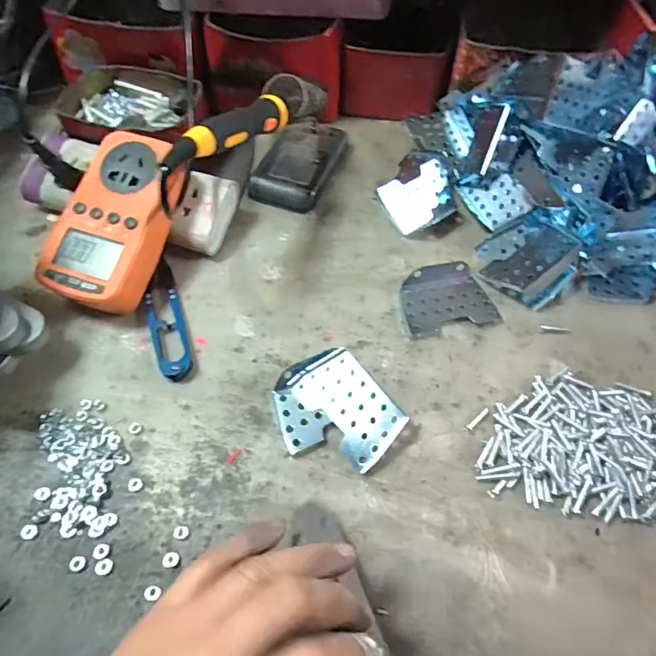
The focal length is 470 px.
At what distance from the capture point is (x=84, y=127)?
0.414 meters

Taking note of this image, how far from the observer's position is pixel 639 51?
37.0cm

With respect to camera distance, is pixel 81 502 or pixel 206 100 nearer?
pixel 81 502

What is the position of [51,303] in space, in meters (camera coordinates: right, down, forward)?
(-0.207, -0.018, 0.353)

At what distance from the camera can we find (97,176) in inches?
13.42

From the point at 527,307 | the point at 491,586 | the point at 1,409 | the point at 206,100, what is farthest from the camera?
the point at 206,100

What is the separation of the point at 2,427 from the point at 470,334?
1.043 ft

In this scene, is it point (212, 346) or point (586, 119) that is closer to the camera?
point (212, 346)

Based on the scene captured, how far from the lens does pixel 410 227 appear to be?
1.313ft

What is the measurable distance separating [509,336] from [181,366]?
23.1 centimetres

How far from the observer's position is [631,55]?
0.374 metres

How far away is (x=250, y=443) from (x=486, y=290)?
210 millimetres

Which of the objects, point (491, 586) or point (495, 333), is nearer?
point (491, 586)

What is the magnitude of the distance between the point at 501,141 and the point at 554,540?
1.016 feet

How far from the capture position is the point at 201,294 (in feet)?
1.180

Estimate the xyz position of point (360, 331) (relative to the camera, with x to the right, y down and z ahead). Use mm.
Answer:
(23, 2, 345)

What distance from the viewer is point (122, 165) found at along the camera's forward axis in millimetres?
343

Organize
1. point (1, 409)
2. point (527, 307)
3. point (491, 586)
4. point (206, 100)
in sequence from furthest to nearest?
1. point (206, 100)
2. point (527, 307)
3. point (1, 409)
4. point (491, 586)

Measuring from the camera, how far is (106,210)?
332mm

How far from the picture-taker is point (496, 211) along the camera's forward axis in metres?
0.400

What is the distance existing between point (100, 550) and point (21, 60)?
48.6cm

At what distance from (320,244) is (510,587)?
0.894ft

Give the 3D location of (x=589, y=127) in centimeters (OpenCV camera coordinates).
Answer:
(21.6, -16.5, 39.0)
